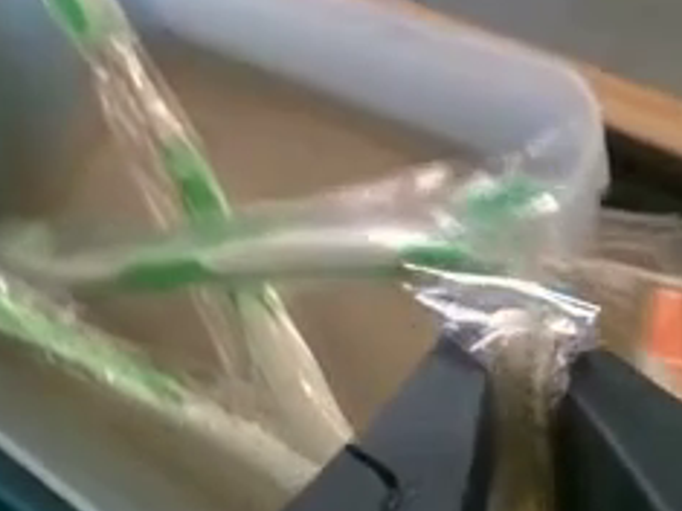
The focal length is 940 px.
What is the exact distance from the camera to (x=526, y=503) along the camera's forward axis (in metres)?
0.102

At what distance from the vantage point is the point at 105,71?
10.51 inches

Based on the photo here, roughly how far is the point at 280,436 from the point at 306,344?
0.088ft

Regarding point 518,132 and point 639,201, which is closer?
point 518,132

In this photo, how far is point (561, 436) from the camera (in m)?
0.091

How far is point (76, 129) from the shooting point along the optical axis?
27.9cm

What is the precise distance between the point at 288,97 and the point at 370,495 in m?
0.218

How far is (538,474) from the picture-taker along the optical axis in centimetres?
9.9

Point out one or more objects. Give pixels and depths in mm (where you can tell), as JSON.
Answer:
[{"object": "clear bin", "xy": [355, 56]}, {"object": "green toothbrush", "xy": [248, 248], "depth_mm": 220}]

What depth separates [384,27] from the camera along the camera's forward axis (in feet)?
0.724

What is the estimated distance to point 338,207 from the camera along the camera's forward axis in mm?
219

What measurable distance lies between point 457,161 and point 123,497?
4.42 inches

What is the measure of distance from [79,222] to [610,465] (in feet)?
0.692

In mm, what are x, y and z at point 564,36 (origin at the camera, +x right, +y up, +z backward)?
(324, 316, -1315)

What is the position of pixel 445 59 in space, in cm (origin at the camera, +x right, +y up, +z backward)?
(2.5, 4.6, -21.5)

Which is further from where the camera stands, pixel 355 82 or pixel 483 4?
pixel 483 4

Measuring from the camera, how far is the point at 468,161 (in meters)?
0.236

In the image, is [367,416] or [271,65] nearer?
[367,416]
